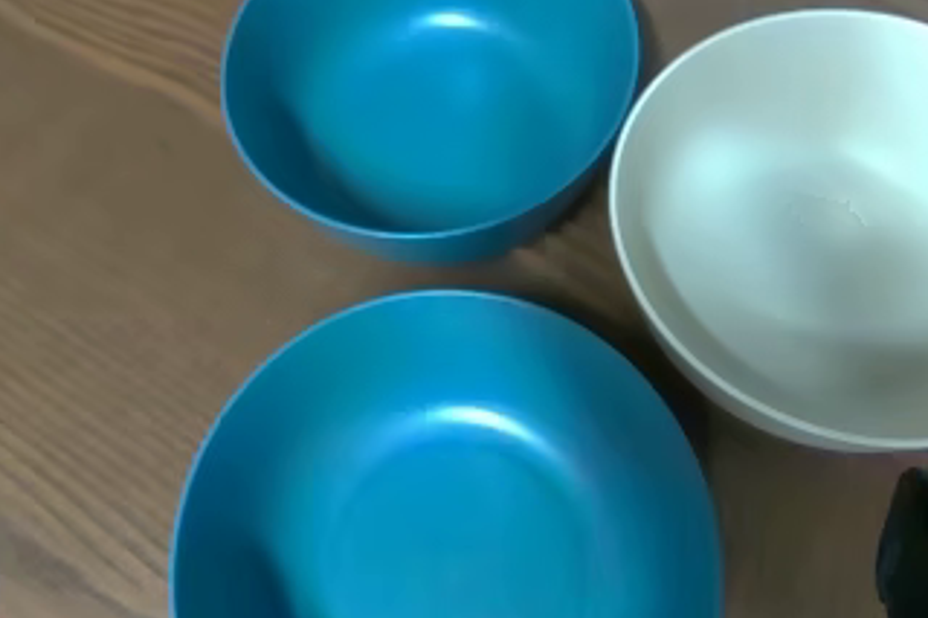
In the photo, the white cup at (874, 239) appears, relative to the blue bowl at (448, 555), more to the right.
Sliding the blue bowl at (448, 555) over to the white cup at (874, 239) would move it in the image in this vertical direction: up.
